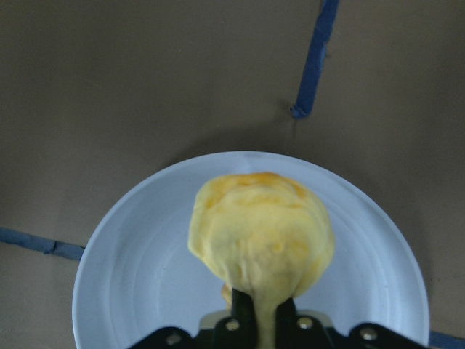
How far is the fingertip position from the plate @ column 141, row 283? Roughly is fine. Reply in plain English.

About 89 mm.

